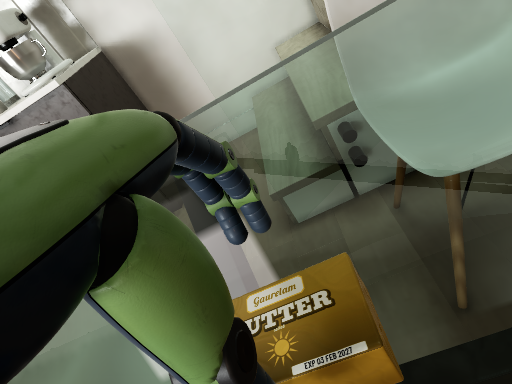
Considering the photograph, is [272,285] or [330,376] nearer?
[330,376]

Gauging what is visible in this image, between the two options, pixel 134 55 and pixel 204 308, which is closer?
pixel 204 308

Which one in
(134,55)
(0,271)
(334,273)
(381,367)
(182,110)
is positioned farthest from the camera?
(182,110)

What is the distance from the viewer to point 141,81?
7.063ft

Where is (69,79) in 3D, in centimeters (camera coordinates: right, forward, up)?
(-86.0, 160.9, 51.8)

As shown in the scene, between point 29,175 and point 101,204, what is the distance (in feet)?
0.048

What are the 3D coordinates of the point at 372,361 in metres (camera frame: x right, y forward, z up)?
(0.055, 0.165, -0.080)

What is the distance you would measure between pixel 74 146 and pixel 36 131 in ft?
0.033

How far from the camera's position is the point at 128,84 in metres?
2.158

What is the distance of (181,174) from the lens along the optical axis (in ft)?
0.617

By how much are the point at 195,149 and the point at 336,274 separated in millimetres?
110

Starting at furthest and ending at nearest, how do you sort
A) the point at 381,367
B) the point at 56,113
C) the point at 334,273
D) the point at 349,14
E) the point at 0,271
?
the point at 56,113 > the point at 349,14 > the point at 334,273 > the point at 381,367 > the point at 0,271

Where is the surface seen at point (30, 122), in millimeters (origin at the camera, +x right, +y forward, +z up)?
(-1059, 1640, 326)

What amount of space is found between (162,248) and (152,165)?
0.028 meters

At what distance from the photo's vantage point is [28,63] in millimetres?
1661

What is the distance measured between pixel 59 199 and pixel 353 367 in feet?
0.509

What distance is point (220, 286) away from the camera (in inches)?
3.74

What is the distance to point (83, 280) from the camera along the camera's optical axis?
6.7cm

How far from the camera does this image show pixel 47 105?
160.0cm

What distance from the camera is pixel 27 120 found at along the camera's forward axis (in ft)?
5.359

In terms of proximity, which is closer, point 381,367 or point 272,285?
point 381,367

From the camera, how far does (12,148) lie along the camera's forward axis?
0.071 meters

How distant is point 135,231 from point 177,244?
10mm
